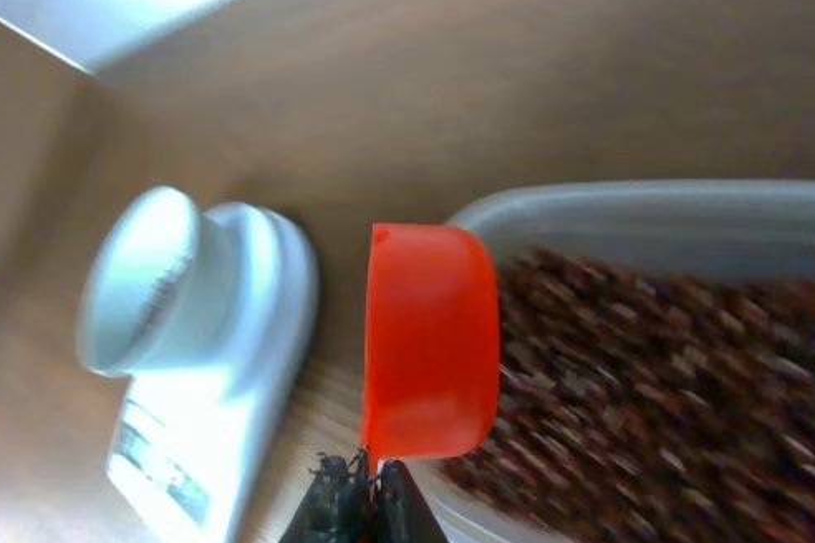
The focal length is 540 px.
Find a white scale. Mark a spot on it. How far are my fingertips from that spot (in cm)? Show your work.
Where the fingertips would meet: pixel (371, 486), depth: about 9.5 cm
White scale: pixel (202, 411), depth: about 34.3 cm
Forward = object depth - fingertip depth = 34.3 - 9.5 = 24.8 cm
Right of the fingertips: about -10.8 cm
Down from the fingertips: about 4.3 cm
Total distance = sqrt(forward^2 + right^2 + down^2) = sqrt(24.8^2 + (-10.8)^2 + 4.3^2) = 27.4 cm
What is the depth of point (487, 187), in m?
0.29
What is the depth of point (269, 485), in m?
0.32
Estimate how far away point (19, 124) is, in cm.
97.5
